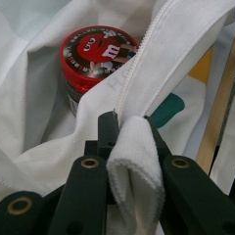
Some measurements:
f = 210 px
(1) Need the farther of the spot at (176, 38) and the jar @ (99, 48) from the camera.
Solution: The jar @ (99, 48).
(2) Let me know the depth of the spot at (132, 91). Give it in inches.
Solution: 4.1 inches.
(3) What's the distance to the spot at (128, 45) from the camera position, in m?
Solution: 0.179 meters.
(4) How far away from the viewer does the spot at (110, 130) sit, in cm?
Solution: 9.0 centimeters.
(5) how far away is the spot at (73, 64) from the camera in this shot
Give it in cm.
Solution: 16.7 centimeters.
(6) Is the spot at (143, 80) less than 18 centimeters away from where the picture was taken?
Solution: Yes.
